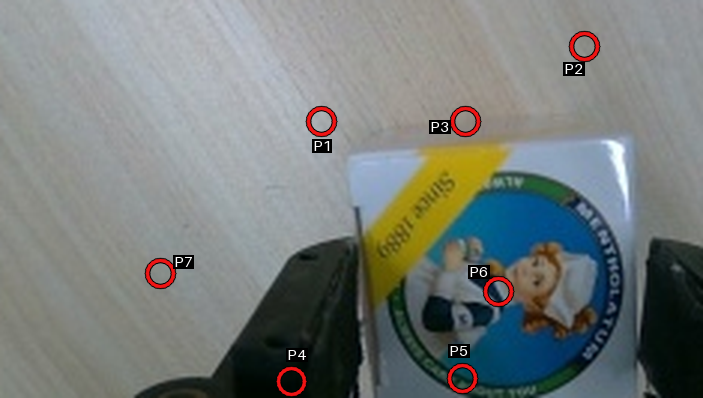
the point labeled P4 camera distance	7.2 cm
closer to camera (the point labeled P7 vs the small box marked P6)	the small box marked P6
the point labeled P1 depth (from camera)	16.2 cm
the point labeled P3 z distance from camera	15.8 cm
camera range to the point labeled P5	9.6 cm
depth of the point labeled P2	15.1 cm
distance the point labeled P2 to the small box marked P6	8.3 cm
